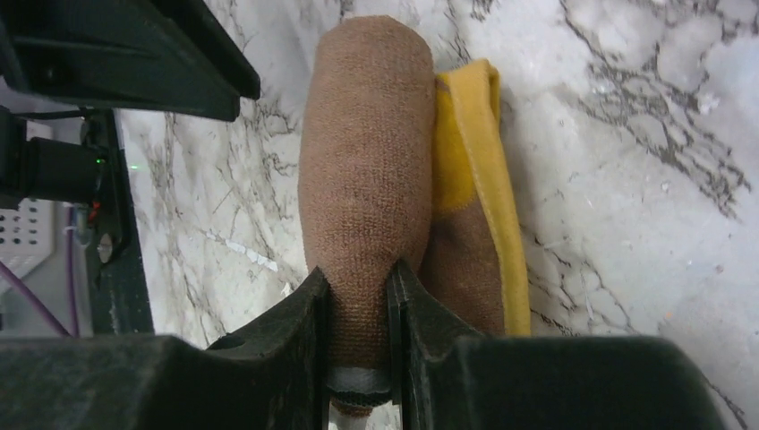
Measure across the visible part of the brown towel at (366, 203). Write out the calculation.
Physical size ≈ 4.6 cm
Opposite edges: (299, 201), (431, 206)
Apparent size = √((431 - 299)² + (206 - 201)²) = 132 px
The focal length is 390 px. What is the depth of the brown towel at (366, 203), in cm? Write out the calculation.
Distance from the camera = focal length · physical size / apparent size = 390 · 4.6 / 132 = 13.6 cm
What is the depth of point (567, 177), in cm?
14.9
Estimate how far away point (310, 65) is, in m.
0.243
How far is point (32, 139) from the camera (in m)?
0.375
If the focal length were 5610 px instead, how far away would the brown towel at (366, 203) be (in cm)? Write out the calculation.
Distance from the camera = focal length · physical size / apparent size = 5610 · 4.6 / 132 = 195.5 cm
